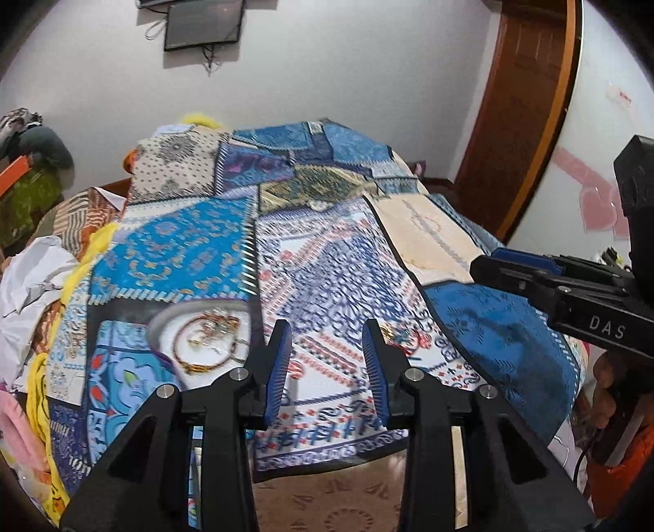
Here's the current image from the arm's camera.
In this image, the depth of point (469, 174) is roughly 1.840 m.
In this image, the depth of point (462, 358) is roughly 0.170 m.
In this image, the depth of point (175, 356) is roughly 0.163 m.
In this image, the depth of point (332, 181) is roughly 0.505 m.
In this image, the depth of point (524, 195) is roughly 0.932 m.
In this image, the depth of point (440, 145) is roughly 1.822 m.
